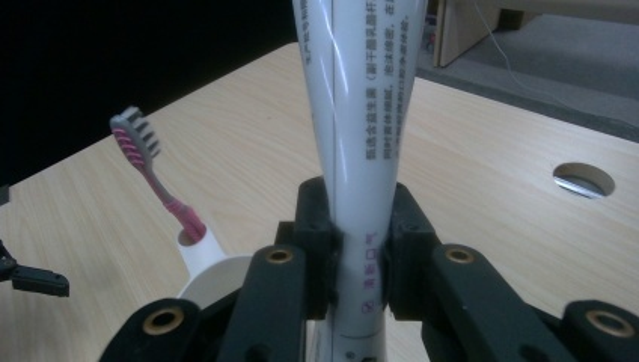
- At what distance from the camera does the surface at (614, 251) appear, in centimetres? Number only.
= 26.5
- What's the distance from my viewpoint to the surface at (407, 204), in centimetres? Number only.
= 8.5
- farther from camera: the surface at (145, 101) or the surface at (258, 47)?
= surface at (258, 47)
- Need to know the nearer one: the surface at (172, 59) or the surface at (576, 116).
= surface at (172, 59)
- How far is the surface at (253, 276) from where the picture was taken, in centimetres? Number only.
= 6.2
